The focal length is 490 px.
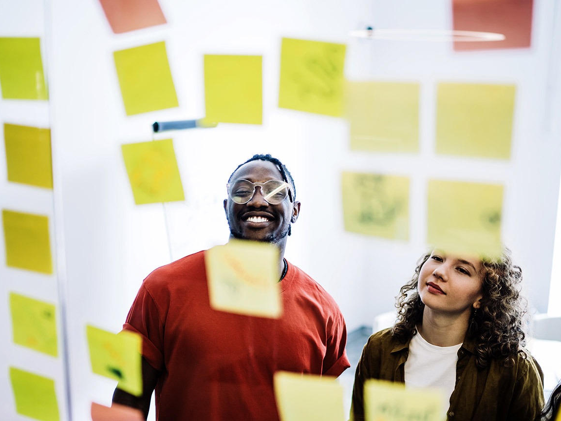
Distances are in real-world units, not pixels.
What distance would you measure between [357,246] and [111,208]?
2.31ft

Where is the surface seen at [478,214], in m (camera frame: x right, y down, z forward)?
(0.26, 0.00, 0.65)

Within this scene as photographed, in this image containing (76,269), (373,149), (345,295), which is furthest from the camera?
(76,269)

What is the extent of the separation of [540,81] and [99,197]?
1.03 metres

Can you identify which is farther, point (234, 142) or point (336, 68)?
point (234, 142)

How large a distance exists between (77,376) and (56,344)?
248 mm

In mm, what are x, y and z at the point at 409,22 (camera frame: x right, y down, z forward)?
(209, -306, 796)

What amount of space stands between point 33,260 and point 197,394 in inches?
20.5

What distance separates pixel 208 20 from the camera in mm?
1252

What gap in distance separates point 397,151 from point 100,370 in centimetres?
76

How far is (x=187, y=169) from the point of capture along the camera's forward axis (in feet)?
3.82

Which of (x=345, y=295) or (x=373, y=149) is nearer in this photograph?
(x=373, y=149)

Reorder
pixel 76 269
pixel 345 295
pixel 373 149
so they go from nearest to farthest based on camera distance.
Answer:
pixel 373 149 → pixel 345 295 → pixel 76 269

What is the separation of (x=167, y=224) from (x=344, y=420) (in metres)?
0.75

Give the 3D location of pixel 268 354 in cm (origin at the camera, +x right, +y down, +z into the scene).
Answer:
(-2, 26, 88)

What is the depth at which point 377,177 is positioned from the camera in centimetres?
71

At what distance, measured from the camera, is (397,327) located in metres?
0.81

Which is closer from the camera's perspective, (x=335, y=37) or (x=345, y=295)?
(x=335, y=37)

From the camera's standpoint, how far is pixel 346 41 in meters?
0.77

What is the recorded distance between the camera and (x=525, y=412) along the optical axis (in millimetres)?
736

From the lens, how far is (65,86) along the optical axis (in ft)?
3.81

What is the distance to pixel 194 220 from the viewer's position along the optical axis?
1.28m

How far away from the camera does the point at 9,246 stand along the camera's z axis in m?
1.14
